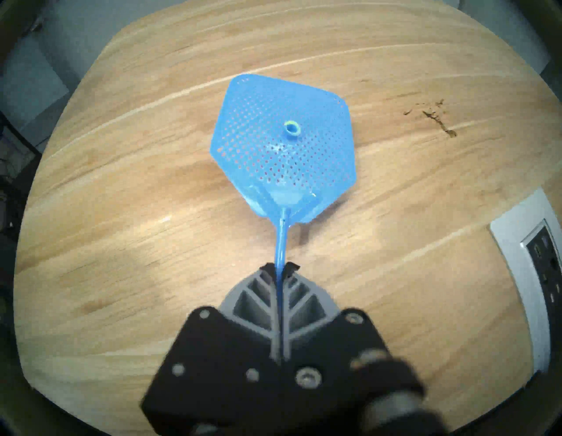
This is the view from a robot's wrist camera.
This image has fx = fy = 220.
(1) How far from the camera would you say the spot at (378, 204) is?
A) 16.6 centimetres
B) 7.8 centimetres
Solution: A
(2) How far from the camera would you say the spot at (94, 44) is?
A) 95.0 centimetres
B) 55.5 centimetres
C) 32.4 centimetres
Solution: A
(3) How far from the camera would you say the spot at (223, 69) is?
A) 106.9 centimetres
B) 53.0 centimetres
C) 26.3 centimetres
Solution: C
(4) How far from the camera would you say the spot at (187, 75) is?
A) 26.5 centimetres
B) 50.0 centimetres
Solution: A
